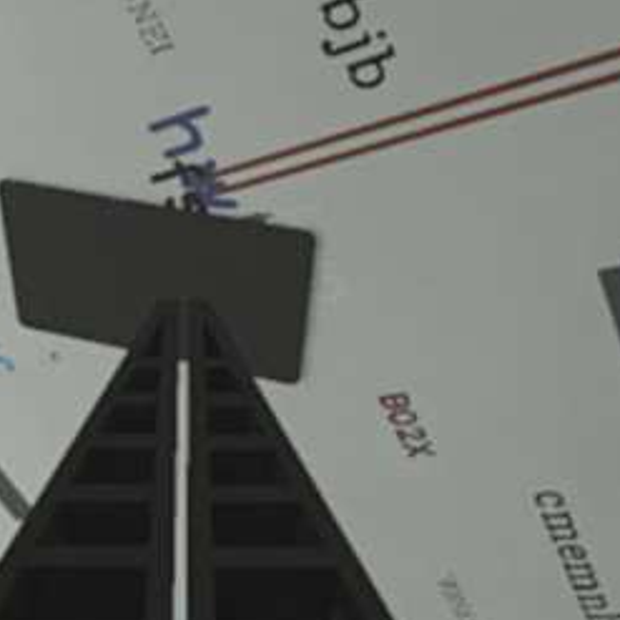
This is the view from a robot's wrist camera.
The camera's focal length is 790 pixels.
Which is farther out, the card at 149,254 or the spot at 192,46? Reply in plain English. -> My answer is the card at 149,254.
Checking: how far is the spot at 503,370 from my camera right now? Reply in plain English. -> Maybe 21.4 centimeters.
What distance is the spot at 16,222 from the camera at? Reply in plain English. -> About 20.7 centimeters.
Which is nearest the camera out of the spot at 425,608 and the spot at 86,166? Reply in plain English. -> I'd say the spot at 86,166.
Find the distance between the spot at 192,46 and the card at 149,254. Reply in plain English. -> ~6.2 centimeters
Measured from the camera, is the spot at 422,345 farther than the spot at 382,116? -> yes
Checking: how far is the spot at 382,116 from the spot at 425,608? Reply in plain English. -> About 18.3 centimeters, straight-line.
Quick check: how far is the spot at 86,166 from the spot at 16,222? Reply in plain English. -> I get 3.1 centimeters.
